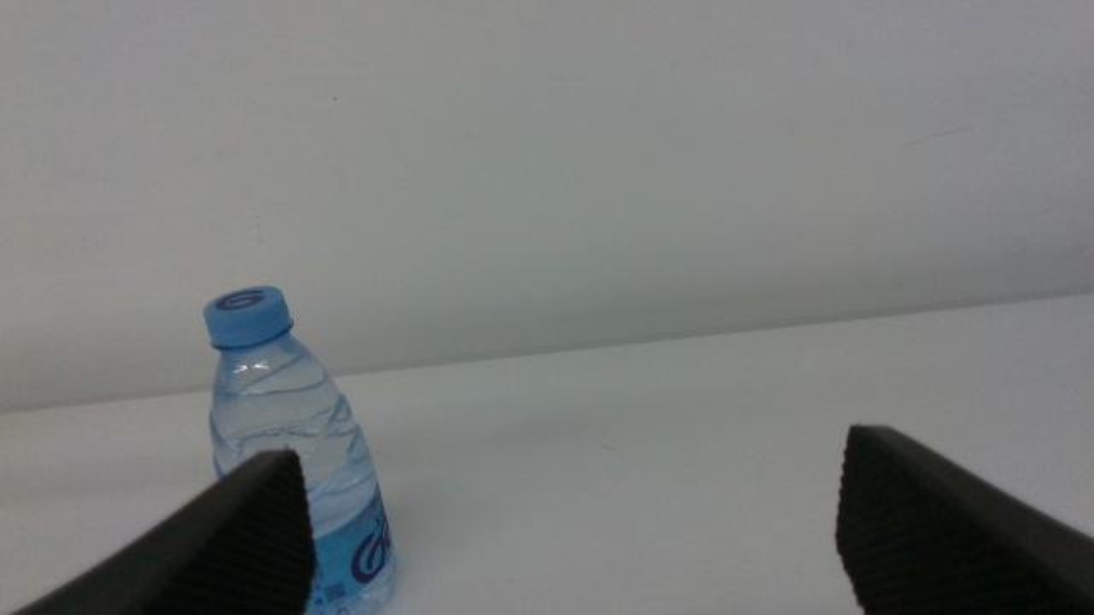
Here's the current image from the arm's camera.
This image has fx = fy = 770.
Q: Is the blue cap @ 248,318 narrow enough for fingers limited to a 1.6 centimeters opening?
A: No
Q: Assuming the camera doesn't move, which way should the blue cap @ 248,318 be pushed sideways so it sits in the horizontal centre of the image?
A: Right
